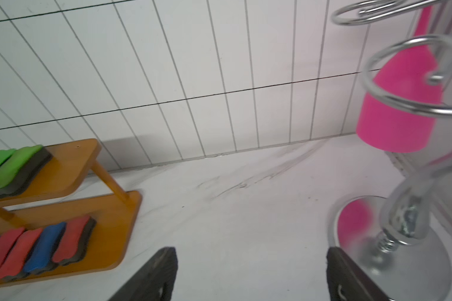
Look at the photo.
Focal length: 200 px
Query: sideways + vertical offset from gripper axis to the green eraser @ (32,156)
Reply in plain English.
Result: The gripper should go 32.5 cm left and 5.7 cm down.
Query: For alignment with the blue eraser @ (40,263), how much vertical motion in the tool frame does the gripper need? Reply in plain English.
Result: You need 21.1 cm down.
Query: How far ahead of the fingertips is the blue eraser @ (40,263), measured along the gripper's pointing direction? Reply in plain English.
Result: About 13.8 cm along the axis.
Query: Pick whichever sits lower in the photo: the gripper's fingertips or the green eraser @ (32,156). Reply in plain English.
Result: In the photo, the gripper's fingertips appear lower than the green eraser @ (32,156).
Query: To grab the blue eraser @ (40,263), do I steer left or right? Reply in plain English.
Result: The answer is left.
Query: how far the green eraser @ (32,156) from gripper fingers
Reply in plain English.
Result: About 38.1 cm.
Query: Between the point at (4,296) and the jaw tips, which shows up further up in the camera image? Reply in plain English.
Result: The jaw tips are further up in the camera image.
